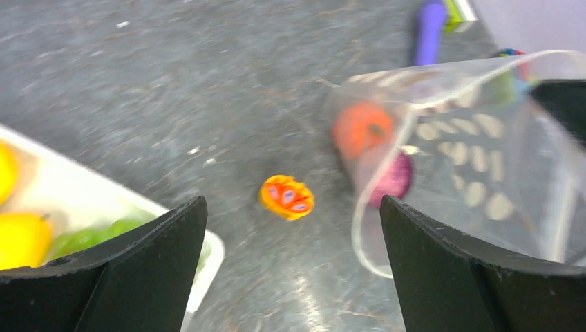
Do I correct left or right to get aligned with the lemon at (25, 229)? Left
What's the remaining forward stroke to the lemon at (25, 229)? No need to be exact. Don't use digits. Five centimetres
